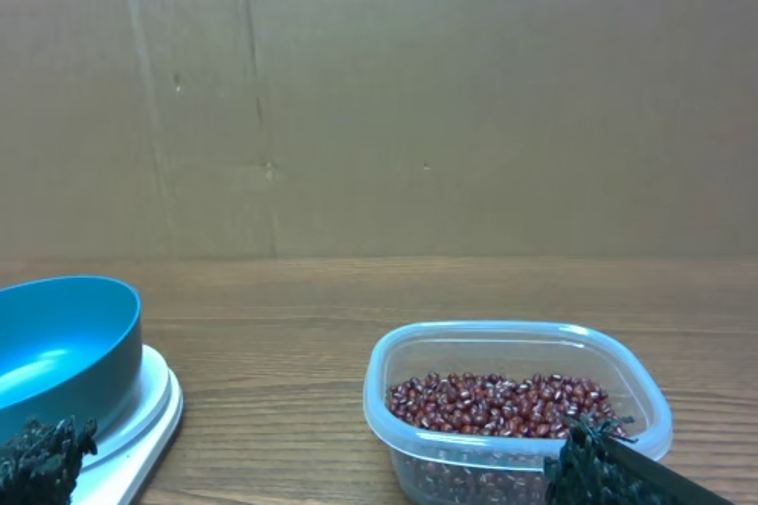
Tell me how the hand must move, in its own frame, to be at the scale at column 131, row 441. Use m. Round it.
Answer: Left 0.13 m, down 0.17 m, forward 0.18 m
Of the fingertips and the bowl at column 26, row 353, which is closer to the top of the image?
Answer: The bowl at column 26, row 353
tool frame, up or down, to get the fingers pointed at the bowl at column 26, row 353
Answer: Down
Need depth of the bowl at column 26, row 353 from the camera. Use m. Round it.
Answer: 0.38 m
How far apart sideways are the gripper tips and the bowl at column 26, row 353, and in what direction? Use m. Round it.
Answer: Left 0.23 m
